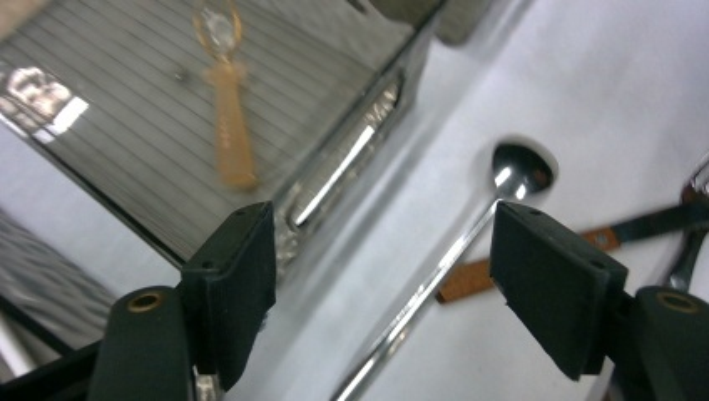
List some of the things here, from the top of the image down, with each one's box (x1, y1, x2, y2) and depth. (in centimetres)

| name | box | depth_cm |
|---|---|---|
| metal tray | [0, 0, 440, 267] | 22.6 |
| long metal spoon | [331, 142, 555, 401] | 20.0 |
| knife with wooden handle | [436, 200, 709, 304] | 17.7 |

